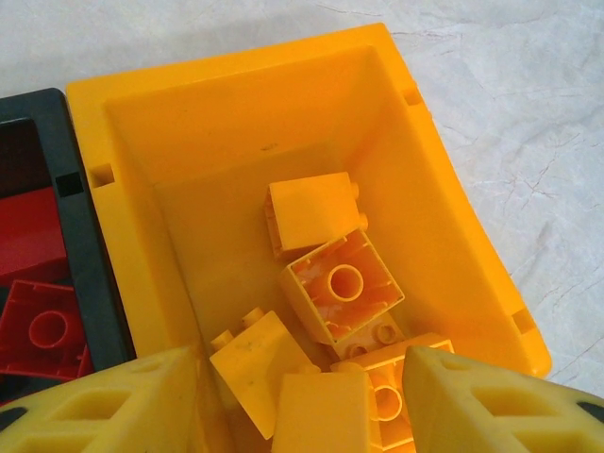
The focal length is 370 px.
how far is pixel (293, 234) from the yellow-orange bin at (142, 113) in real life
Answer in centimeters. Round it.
8 cm
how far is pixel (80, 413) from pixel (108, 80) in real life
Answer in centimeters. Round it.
10 cm
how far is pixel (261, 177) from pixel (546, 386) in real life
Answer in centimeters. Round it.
16 cm
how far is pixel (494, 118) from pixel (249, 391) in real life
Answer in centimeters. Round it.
22 cm
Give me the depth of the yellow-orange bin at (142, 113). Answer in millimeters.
131 mm
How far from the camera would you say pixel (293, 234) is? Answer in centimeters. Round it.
16 cm
